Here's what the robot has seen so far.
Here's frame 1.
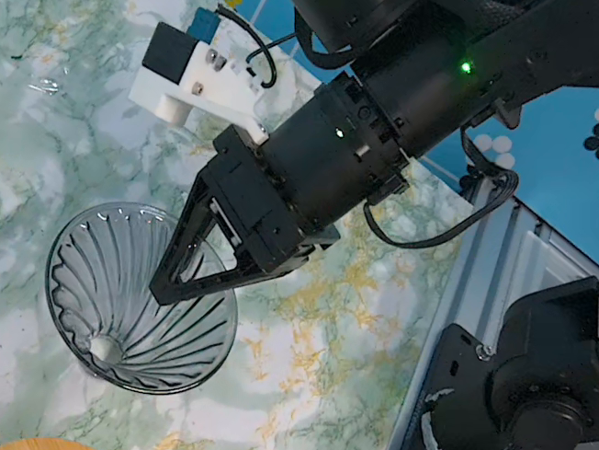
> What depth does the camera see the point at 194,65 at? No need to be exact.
roughly 35 cm
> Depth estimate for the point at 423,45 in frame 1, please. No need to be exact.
roughly 31 cm
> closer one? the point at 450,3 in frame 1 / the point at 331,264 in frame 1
the point at 450,3 in frame 1
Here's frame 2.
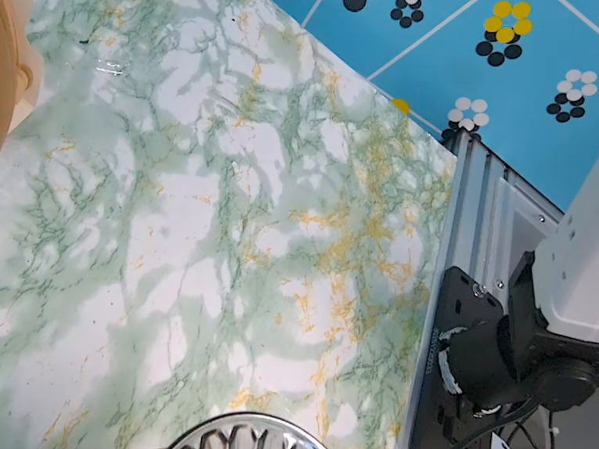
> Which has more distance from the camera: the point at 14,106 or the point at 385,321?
the point at 385,321
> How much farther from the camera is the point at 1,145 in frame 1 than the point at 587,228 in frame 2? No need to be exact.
8 cm
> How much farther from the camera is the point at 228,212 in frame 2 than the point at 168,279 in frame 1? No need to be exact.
10 cm
